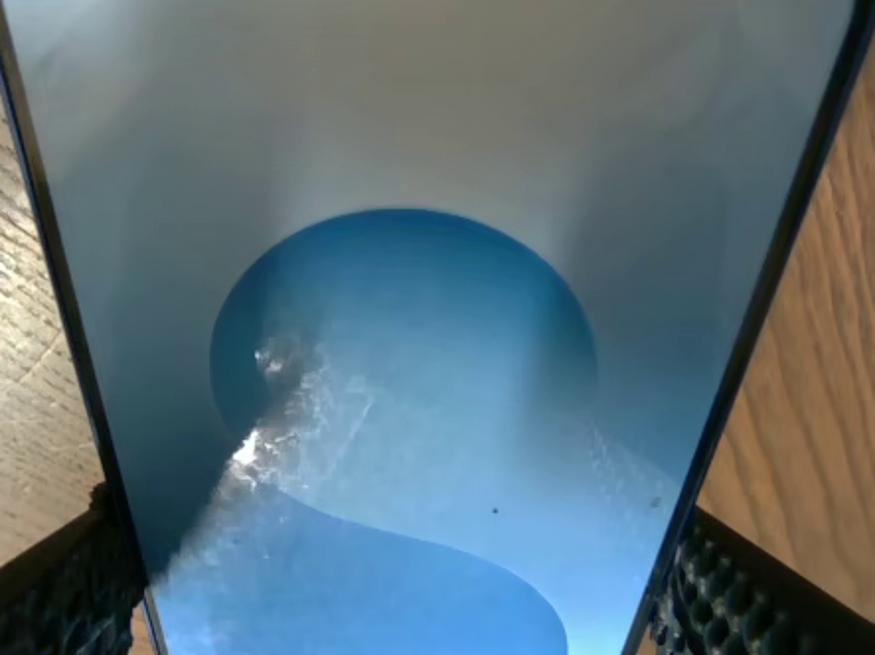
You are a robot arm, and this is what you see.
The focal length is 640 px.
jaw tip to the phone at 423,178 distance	0.057m.
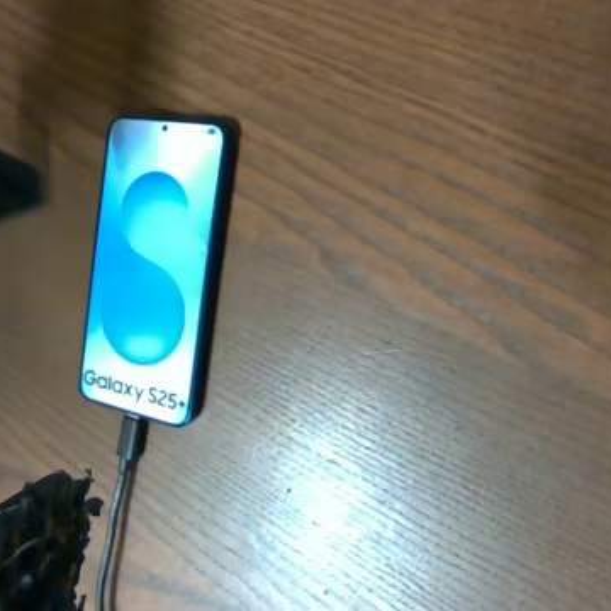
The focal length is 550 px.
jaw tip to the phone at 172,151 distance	0.235m.
